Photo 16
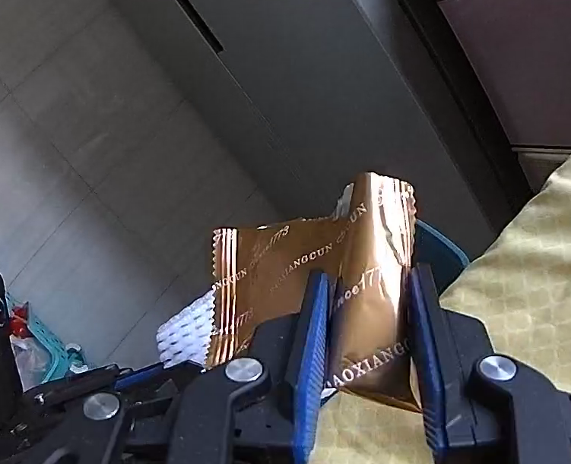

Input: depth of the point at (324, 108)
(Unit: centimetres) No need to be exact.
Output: 89 cm
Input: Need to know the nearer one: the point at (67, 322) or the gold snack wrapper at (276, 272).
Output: the gold snack wrapper at (276, 272)
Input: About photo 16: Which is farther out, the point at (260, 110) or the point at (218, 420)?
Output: the point at (260, 110)
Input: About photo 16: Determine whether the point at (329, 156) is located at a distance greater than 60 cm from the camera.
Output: yes
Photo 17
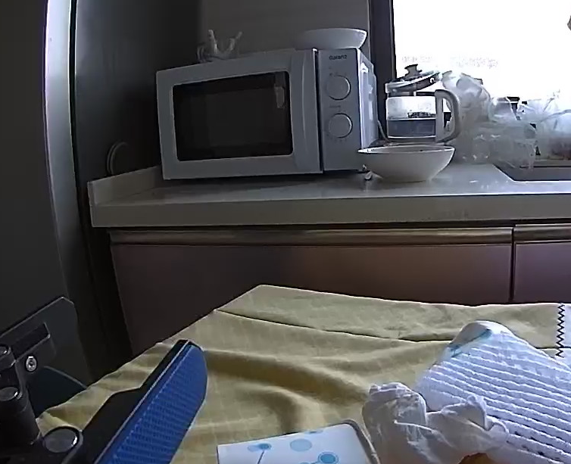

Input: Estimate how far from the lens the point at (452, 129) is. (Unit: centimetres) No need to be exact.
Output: 108 cm
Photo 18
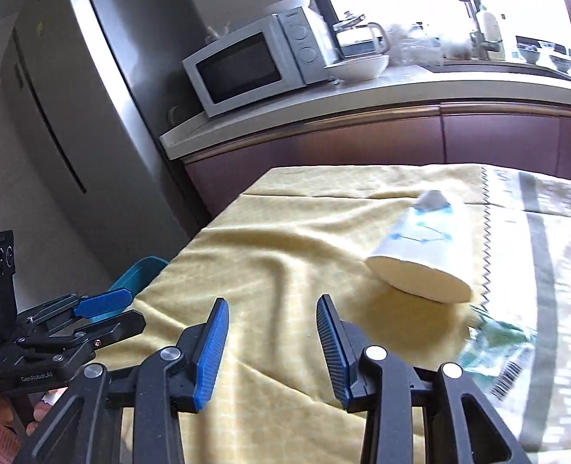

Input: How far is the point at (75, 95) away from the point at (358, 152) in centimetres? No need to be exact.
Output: 89 cm
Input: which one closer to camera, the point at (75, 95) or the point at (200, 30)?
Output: the point at (75, 95)
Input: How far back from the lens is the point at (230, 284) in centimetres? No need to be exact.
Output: 27 cm
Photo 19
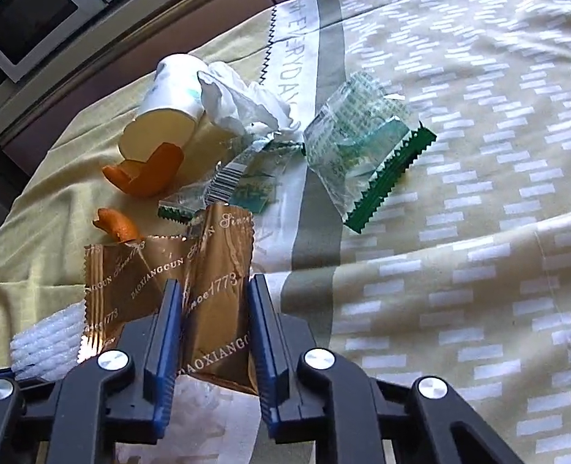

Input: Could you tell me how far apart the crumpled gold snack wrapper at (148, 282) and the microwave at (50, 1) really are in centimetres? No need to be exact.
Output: 89 cm
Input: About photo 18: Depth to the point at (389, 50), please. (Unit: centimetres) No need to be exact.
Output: 75 cm
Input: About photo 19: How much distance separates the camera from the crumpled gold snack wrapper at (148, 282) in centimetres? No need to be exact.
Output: 13 cm
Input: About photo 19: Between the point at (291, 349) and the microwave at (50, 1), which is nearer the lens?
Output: the point at (291, 349)
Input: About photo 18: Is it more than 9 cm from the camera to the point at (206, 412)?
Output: yes
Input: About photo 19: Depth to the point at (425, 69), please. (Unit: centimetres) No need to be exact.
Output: 20 cm
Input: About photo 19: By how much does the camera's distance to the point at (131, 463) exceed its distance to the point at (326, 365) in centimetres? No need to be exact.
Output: 5 cm
